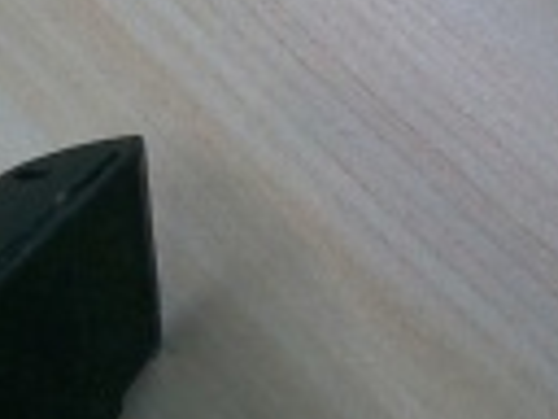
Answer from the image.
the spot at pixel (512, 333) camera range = 10 centimetres.
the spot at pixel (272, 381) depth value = 10 centimetres.
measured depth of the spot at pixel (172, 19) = 12 centimetres.
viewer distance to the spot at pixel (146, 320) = 10 centimetres.
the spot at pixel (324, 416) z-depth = 10 centimetres.
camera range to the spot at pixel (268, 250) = 11 centimetres.
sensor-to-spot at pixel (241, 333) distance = 10 centimetres.
